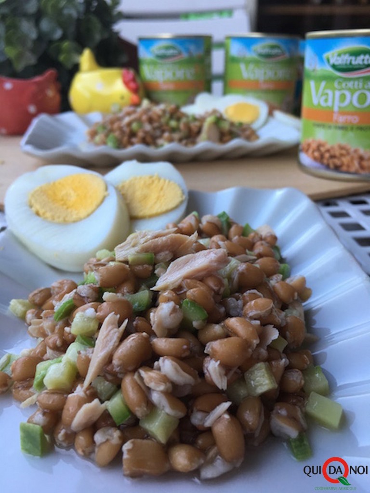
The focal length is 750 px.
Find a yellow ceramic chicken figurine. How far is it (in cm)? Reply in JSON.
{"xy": [103, 87], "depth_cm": 78.3}
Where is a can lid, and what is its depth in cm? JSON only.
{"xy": [176, 36], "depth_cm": 73.0}
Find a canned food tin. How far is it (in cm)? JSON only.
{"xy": [262, 68], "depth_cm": 73.3}
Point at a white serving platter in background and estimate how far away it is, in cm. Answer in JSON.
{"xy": [84, 152], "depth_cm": 61.4}
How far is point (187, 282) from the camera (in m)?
0.417
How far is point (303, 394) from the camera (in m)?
0.409
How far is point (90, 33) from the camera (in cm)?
83.2
